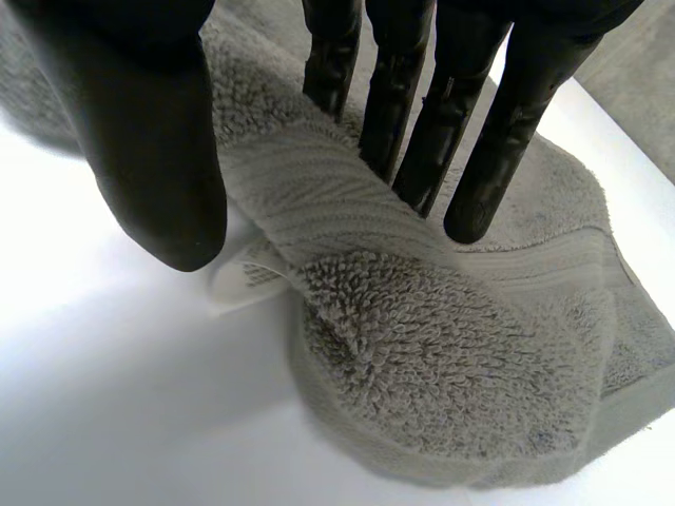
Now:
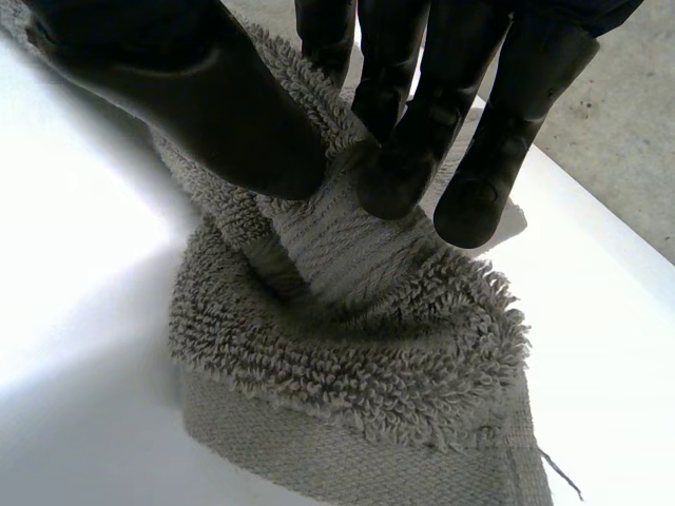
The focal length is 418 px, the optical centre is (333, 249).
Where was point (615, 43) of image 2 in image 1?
out of view
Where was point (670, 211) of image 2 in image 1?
out of view
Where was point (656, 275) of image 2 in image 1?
out of view
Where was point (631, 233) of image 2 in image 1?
out of view
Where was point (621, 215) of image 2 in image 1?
out of view
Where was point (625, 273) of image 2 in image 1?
out of view
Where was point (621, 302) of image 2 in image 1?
out of view
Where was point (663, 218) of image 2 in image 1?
out of view
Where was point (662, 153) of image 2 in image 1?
out of view
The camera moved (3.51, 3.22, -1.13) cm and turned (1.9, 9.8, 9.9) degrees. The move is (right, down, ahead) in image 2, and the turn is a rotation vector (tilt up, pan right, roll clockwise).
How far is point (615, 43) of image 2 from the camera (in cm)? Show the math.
Same point in image 1: out of view, so can't triangulate
Depth by eye ≈ 49.8 cm
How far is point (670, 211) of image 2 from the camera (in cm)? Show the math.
Same point in image 1: out of view, so can't triangulate
Depth by eye ≈ 50.9 cm
